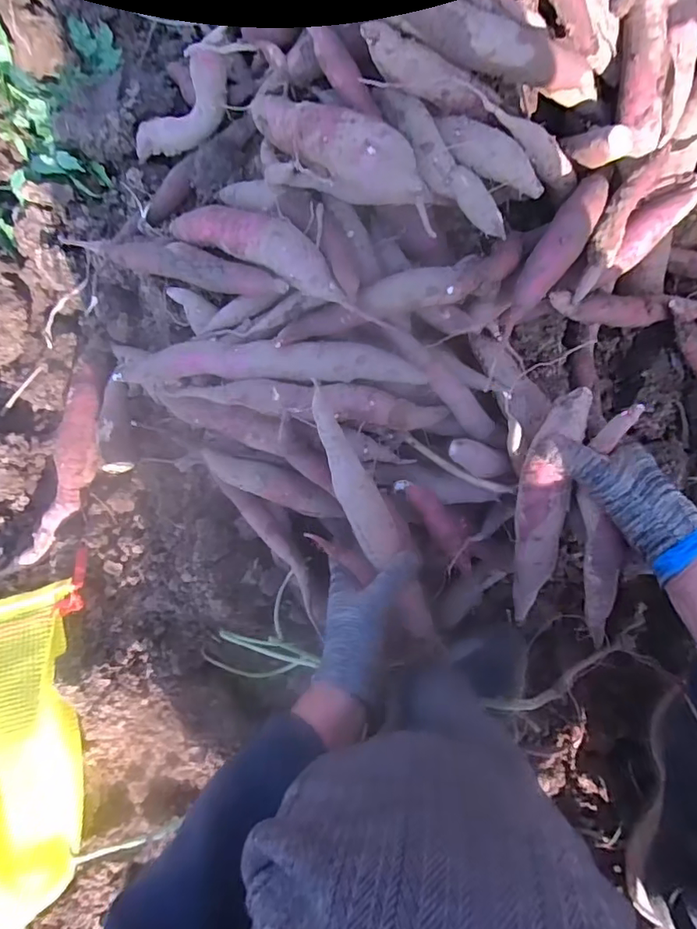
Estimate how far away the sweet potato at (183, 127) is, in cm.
50.3
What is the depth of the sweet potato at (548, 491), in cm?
45.3
